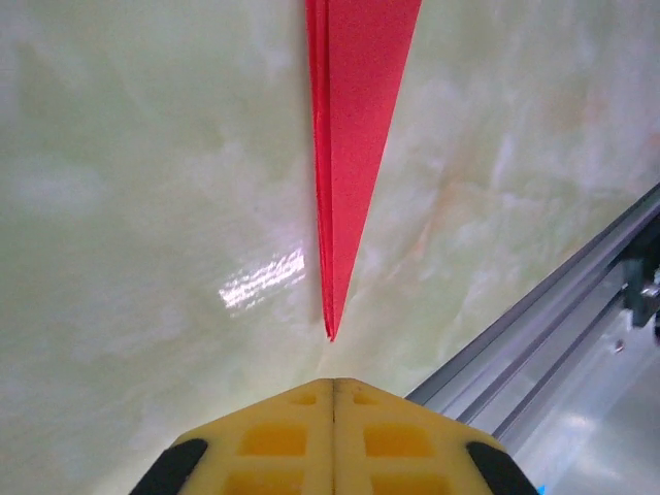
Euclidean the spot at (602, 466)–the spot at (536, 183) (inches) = 10.7
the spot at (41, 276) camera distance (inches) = 3.2
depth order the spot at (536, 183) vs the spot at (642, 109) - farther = spot at (642, 109)
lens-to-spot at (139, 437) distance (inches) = 3.9
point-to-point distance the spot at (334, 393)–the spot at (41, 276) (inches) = 2.5
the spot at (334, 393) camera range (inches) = 3.2
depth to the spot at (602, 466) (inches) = 12.7
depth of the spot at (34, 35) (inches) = 3.0
